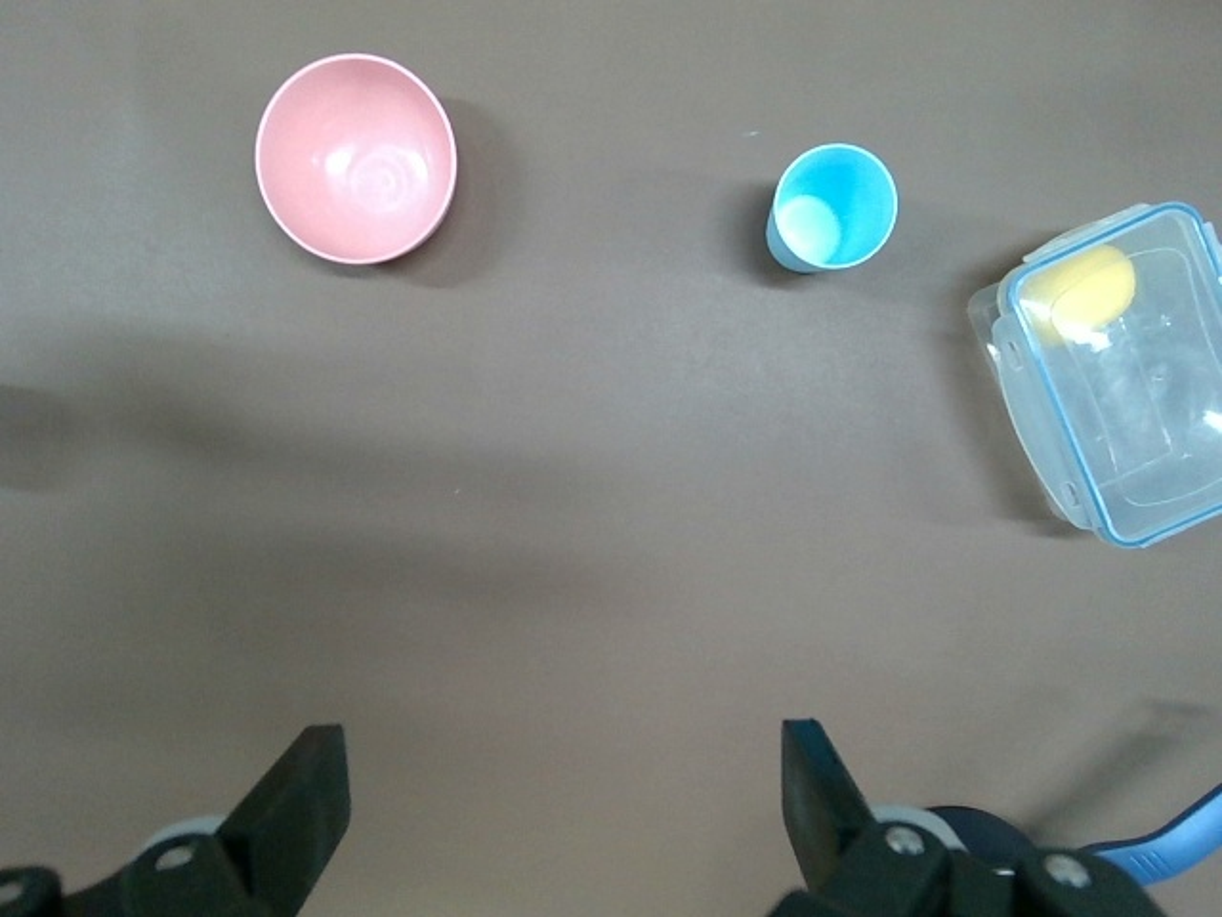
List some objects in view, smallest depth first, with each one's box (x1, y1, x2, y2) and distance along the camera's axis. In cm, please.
yellow lemon: [1020, 245, 1136, 346], 48.4 cm
clear plastic container: [968, 203, 1222, 546], 48.8 cm
pink bowl: [256, 53, 456, 264], 52.7 cm
blue cup: [766, 143, 897, 273], 52.8 cm

